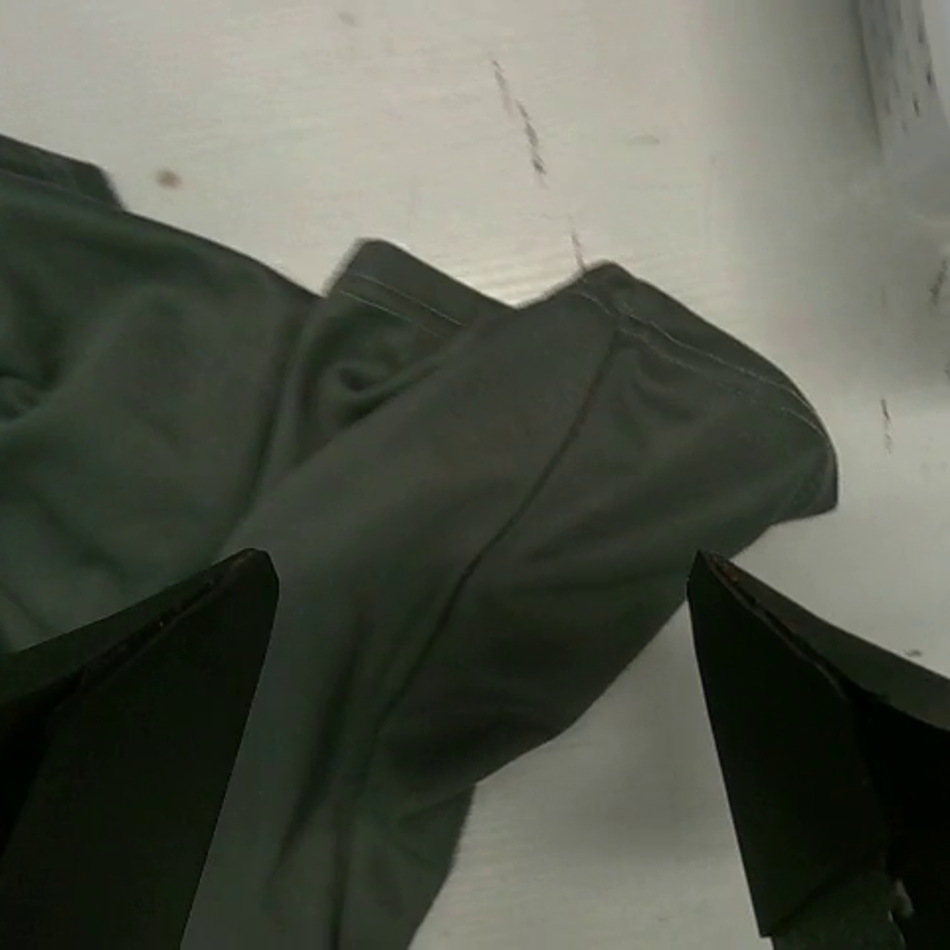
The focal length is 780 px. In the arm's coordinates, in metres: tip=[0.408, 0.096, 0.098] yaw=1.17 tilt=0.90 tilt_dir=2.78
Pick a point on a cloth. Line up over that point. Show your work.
Cloth: pixel (479, 485)
Where the gripper would land: (505, 548)
Gap right in the image ≈ -0.006 m
Gap up in the image ≈ 0.018 m
Image right, in the arm's axes = (cos(yaw), sin(yaw)) = (cos(1.17), sin(1.17)) = (0.390, 0.921)
Image up, in the arm's axes = (-sin(yaw), cos(yaw)) = (-0.921, 0.390)
Move = gap right × image right + gap up × image up = -0.006 × (0.390, 0.921) + 0.018 × (-0.921, 0.390) = (-0.019, 0.001) m
Target = tip + move = (0.408, 0.096) + (-0.019, 0.001) = (0.389, 0.097) m
Length of the move = √((-0.019)² + 0.001²) = 0.019 m
Lined up to begin with (within 0.02 m)? 0.019 < 0.02, so yes
